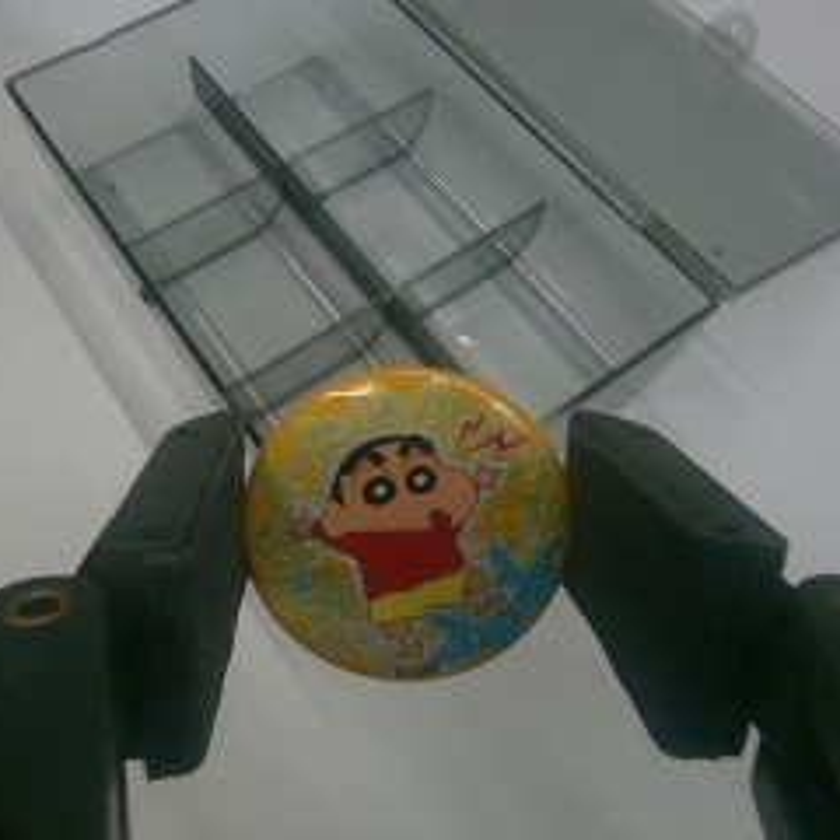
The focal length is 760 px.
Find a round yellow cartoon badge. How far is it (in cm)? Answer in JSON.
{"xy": [404, 502], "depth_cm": 8.3}
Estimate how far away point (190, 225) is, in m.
0.257
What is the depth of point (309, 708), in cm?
20.0
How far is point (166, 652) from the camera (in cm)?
6.7
